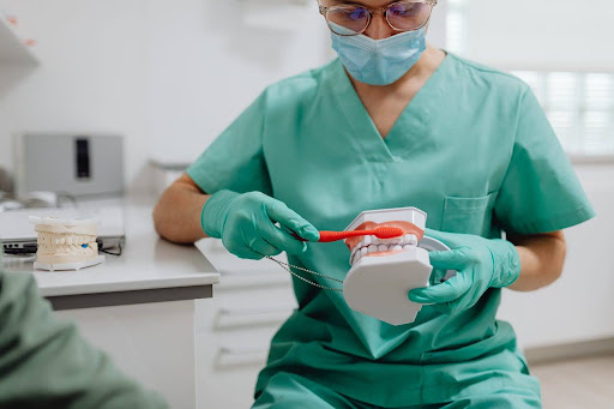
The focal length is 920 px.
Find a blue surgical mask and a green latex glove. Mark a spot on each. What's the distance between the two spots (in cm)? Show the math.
Blue surgical mask: at (379, 55), depth ≈ 152.3 cm
Green latex glove: at (254, 224), depth ≈ 141.2 cm
Gap across the image ≈ 34.0 cm
Depth gap = 152.3 − 141.2 = 11.1 cm
Total distance = √(gap across the image² + depth gap²) = √(34.0² + 11.1²) = 35.8 cm
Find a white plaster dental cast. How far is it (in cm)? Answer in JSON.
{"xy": [389, 265], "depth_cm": 127.4}
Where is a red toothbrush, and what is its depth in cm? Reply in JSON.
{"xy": [360, 233], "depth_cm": 133.1}
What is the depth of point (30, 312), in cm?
96.1
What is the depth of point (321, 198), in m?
1.548
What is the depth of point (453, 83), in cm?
159.6
